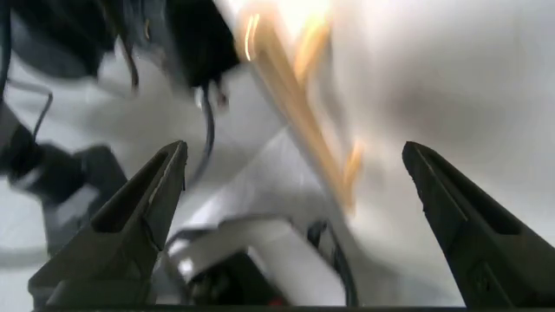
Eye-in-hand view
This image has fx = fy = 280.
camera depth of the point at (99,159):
0.591 m
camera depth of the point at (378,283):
0.642 m
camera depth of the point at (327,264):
0.678 m
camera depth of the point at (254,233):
0.740 m
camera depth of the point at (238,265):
0.691 m
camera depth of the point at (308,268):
0.669 m
